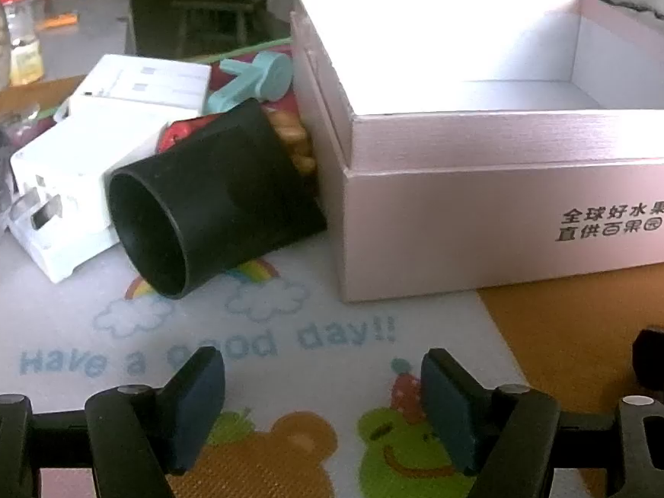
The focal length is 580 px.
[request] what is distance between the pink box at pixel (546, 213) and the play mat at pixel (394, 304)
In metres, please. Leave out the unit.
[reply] 0.063
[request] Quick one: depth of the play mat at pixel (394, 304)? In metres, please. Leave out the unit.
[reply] 0.199
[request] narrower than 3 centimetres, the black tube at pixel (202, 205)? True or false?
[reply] False.
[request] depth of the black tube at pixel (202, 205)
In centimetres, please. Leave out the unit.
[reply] 18.5
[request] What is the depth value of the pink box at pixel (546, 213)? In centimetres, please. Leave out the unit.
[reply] 19.2
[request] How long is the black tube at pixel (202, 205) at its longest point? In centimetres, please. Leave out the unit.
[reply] 7.1
